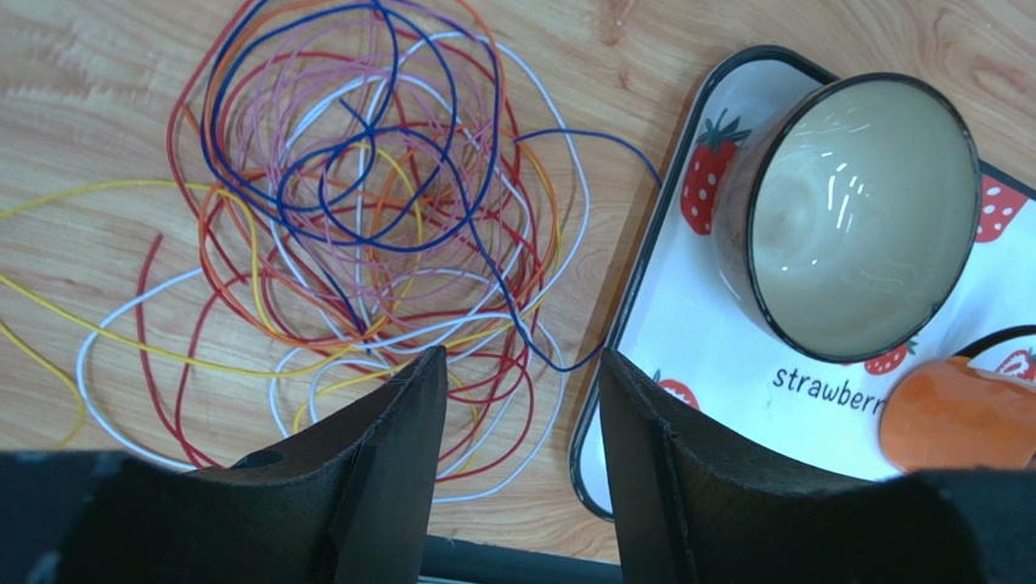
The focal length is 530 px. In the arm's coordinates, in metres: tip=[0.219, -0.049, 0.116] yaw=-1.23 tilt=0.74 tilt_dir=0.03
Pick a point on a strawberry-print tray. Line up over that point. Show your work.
Strawberry-print tray: pixel (797, 402)
Spot straight below the gripper: (459, 293)
Gap right in the picture: about 0.213 m
Gap up in the picture: about -0.076 m
Picture right, in the arm's axes = (cos(yaw), sin(yaw)) = (cos(-1.23), sin(-1.23)) = (0.334, -0.942)
Picture up, in the arm's axes = (-sin(yaw), cos(yaw)) = (0.942, 0.334)
Move = gap right * picture right + gap up * picture up = 0.213 * (0.334, -0.942) + (-0.076) * (0.942, 0.334) = (0.000, -0.226) m
New position = tip + move = (0.219, -0.049) + (0.000, -0.226) = (0.219, -0.275) m
Distance to move = sqrt(0.000^2 + (-0.226)^2) = 0.226 m
Already lined up (within 0.02 m)? 0.226 >= 0.02, so no
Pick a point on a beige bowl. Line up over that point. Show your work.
Beige bowl: pixel (850, 195)
Spot straight below the gripper: (459, 293)
Gap right in the picture: about 0.202 m
Gap up in the picture: about 0.052 m
Picture right, in the arm's axes = (cos(yaw), sin(yaw)) = (cos(-1.23), sin(-1.23)) = (0.334, -0.942)
Picture up, in the arm's axes = (-sin(yaw), cos(yaw)) = (0.942, 0.334)
Move = gap right * picture right + gap up * picture up = 0.202 * (0.334, -0.942) + 0.052 * (0.942, 0.334) = (0.116, -0.173) m
New position = tip + move = (0.219, -0.049) + (0.116, -0.173) = (0.335, -0.222) m
Distance to move = sqrt(0.116^2 + (-0.173)^2) = 0.208 m
Already lined up (within 0.02 m)? 0.208 >= 0.02, so no
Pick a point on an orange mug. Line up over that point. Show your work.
Orange mug: pixel (958, 419)
Spot straight below the gripper: (459, 293)
Gap right in the picture: about 0.286 m
Gap up in the picture: about -0.076 m
Picture right, in the arm's axes = (cos(yaw), sin(yaw)) = (cos(-1.23), sin(-1.23)) = (0.334, -0.942)
Picture up, in the arm's axes = (-sin(yaw), cos(yaw)) = (0.942, 0.334)
Move = gap right * picture right + gap up * picture up = 0.286 * (0.334, -0.942) + (-0.076) * (0.942, 0.334) = (0.024, -0.295) m
New position = tip + move = (0.219, -0.049) + (0.024, -0.295) = (0.243, -0.344) m
Distance to move = sqrt(0.024^2 + (-0.295)^2) = 0.296 m
Already lined up (within 0.02 m)? 0.296 >= 0.02, so no
